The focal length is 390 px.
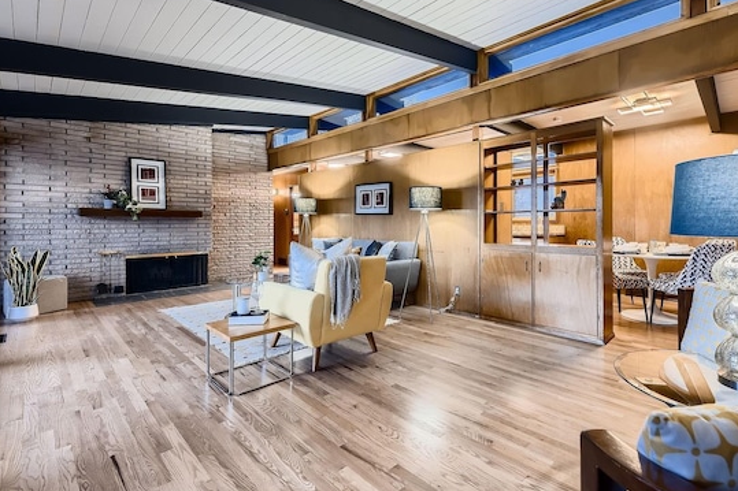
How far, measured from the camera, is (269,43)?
12.6 feet

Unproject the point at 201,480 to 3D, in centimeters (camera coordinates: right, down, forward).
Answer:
(-79, 113, 199)

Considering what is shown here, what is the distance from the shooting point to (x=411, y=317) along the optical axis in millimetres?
5077

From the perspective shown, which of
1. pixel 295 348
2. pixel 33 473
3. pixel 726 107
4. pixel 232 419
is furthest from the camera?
pixel 726 107

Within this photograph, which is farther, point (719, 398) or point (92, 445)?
point (92, 445)

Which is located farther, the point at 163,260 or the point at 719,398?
the point at 163,260

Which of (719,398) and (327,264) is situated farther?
(327,264)

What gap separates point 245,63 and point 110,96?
2.57m

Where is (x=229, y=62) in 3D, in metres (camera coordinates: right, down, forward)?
(-1.52, -2.03, 4.31)

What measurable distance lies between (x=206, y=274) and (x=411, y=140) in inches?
184

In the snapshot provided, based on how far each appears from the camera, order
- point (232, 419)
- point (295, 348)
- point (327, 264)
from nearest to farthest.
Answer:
point (232, 419)
point (327, 264)
point (295, 348)

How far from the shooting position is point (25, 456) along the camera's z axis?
2.25 metres

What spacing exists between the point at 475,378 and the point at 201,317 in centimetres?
353

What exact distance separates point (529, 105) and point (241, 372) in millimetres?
3610

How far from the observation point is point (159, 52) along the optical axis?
4052 millimetres

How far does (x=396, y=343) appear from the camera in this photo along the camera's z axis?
4.00 m

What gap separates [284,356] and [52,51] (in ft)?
11.9

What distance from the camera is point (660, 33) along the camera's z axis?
2804 millimetres

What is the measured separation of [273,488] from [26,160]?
6.51m

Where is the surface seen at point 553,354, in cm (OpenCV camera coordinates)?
(171, 100, 355)

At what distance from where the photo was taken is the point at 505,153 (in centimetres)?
528

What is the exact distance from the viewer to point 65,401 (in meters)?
2.88

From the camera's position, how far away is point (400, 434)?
233cm
